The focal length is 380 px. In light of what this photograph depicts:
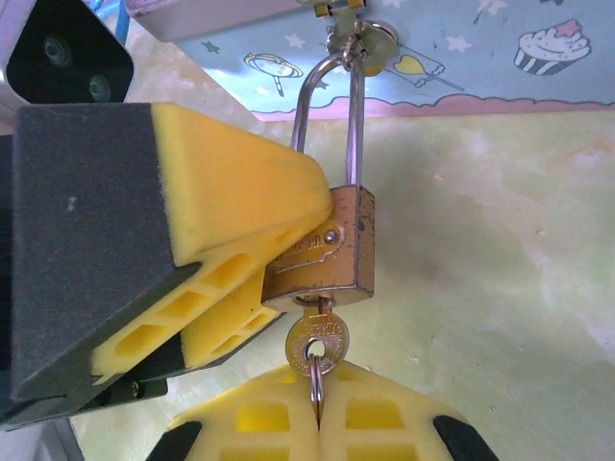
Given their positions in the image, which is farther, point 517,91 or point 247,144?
point 517,91

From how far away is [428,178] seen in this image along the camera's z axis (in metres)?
0.135

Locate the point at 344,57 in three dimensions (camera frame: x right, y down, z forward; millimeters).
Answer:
(10, -49, 105)

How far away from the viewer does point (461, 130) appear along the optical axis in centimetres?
13.4

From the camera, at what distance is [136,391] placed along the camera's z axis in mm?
116

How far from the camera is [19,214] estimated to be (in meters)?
0.062

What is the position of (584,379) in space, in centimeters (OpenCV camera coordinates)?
(7.1, 3.8, 9.5)

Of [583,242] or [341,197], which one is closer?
[341,197]

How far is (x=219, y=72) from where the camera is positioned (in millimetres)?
153

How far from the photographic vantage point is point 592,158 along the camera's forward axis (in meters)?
0.110

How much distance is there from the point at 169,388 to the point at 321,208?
0.136 meters

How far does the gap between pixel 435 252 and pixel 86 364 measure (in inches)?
4.05

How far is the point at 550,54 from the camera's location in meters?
0.099

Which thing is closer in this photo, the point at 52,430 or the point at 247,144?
the point at 247,144

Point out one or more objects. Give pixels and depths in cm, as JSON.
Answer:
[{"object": "padlock", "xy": [332, 245], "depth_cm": 7.6}, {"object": "key", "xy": [318, 338], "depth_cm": 7.7}]

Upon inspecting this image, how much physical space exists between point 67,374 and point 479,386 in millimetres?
102

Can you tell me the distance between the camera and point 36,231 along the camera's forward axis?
0.062m
